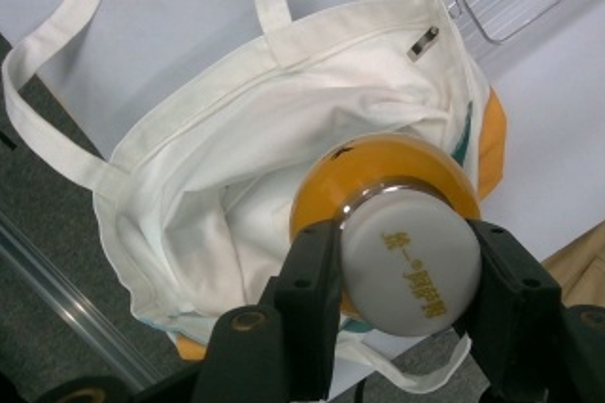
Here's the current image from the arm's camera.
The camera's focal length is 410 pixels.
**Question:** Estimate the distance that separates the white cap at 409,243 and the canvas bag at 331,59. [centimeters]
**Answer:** ~26.5 cm

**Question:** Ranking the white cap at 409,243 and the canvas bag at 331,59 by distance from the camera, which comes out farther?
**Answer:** the canvas bag

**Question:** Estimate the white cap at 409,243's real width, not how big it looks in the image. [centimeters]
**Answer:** ~3.0 cm

